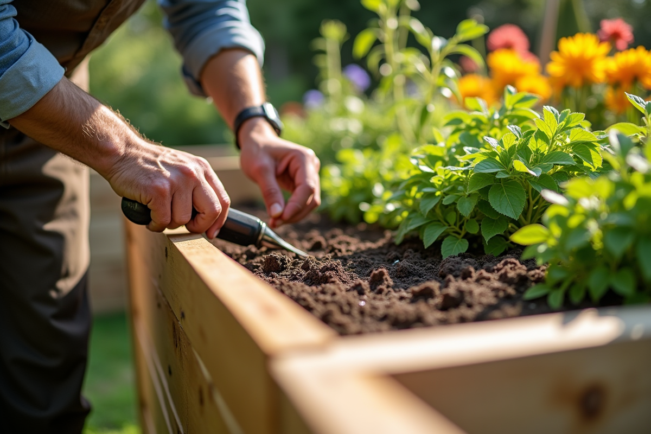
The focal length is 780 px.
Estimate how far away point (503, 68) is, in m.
1.402
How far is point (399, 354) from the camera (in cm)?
55.7
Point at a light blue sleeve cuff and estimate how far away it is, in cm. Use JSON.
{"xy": [215, 46], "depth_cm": 113.2}
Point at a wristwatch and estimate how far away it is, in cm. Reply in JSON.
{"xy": [257, 113], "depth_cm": 109.7}
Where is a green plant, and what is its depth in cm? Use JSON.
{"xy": [493, 173], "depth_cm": 81.8}
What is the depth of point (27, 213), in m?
1.086
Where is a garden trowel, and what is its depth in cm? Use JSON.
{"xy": [230, 229], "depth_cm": 94.9}
